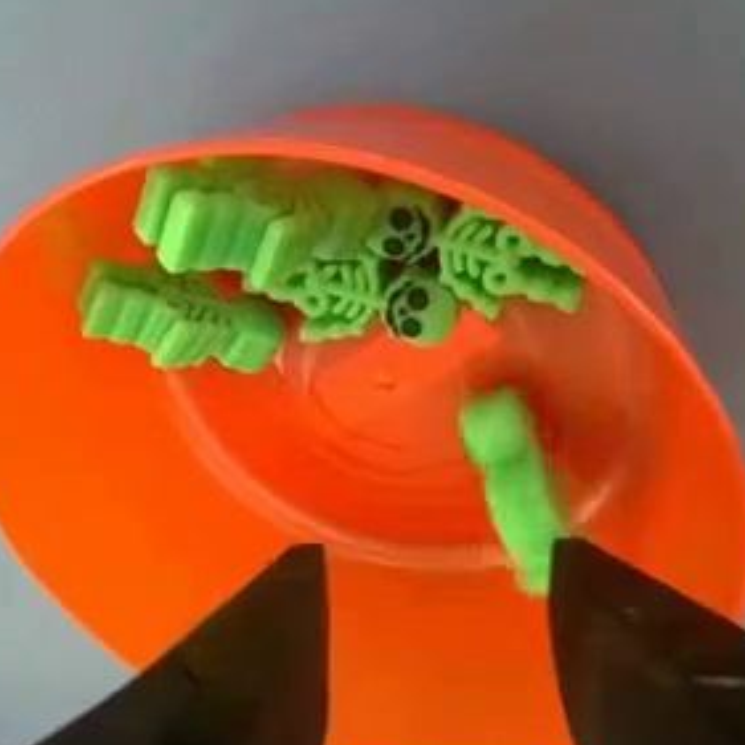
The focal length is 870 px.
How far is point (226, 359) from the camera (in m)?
0.151
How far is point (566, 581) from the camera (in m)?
0.098
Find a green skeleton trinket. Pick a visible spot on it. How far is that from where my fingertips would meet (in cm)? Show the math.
Where the fingertips would meet: at (432, 594), depth ~ 10.9 cm
Green skeleton trinket: at (513, 489), depth ~ 14.8 cm
Forward = object depth - fingertip depth = 14.8 - 10.9 = 3.9 cm
Right of the fingertips ~ 1.8 cm
Down from the fingertips ~ -1.1 cm
Total distance = sqrt(forward**2 + right**2 + down**2) = sqrt(3.9**2 + 1.8**2 + (-1.1)**2) = 4.4 cm
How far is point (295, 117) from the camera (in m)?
0.122
